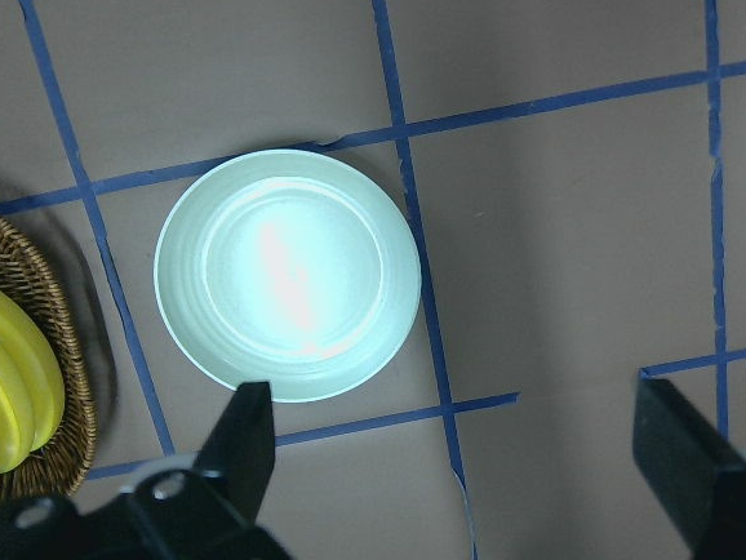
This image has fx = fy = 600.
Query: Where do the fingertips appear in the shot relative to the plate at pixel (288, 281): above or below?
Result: below
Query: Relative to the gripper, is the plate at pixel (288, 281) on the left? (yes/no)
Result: yes
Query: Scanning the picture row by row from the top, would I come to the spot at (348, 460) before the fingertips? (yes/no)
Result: no
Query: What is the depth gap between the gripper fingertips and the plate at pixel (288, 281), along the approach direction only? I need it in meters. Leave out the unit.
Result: 0.304
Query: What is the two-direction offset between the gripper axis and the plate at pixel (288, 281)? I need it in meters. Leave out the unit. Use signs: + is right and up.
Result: -0.112, -0.051
